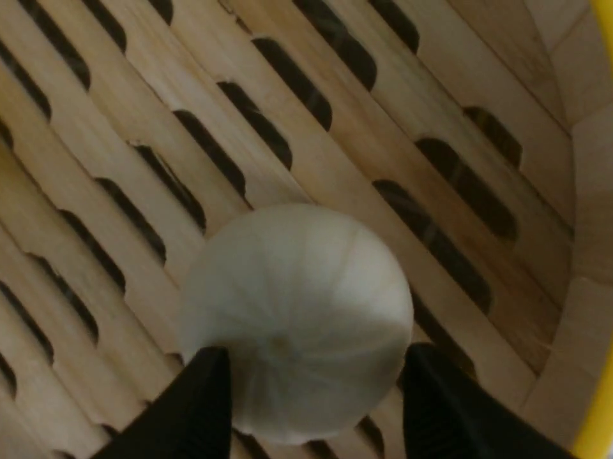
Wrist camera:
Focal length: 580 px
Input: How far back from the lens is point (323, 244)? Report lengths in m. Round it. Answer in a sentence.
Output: Point (323, 244) is at a depth of 0.12 metres.
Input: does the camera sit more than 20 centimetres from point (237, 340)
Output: no
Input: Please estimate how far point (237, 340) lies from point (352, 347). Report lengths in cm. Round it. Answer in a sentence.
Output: The straight-line distance between point (237, 340) and point (352, 347) is 2 centimetres.
